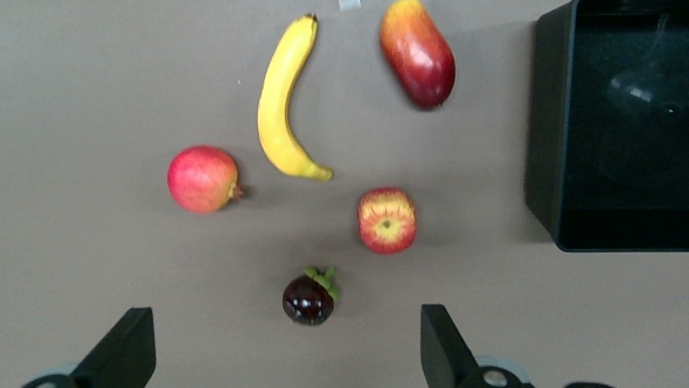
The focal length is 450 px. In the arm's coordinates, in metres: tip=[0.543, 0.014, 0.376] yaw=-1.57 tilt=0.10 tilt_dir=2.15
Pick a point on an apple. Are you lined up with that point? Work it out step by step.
Apple: at (387, 216)
Where the gripper would land: (337, 151)
Gap right in the image ≈ 0.055 m
Gap up in the image ≈ -0.062 m
Image right, in the arm's axes = (cos(yaw), sin(yaw)) = (cos(-1.57), sin(-1.57)) = (0.001, -1.000)
Image up, in the arm's axes = (-sin(yaw), cos(yaw)) = (1.000, 0.001)
Move = gap right × image right + gap up × image up = 0.055 × (0.001, -1.000) + (-0.062) × (1.000, 0.001) = (-0.062, -0.055) m
Goal = tip + move = (0.543, 0.014) + (-0.062, -0.055) = (0.481, -0.041) m
Distance to move = √((-0.062)² + (-0.055)²) = 0.083 m
Lined up (within 0.02 m)? 0.083 ≥ 0.02, so no
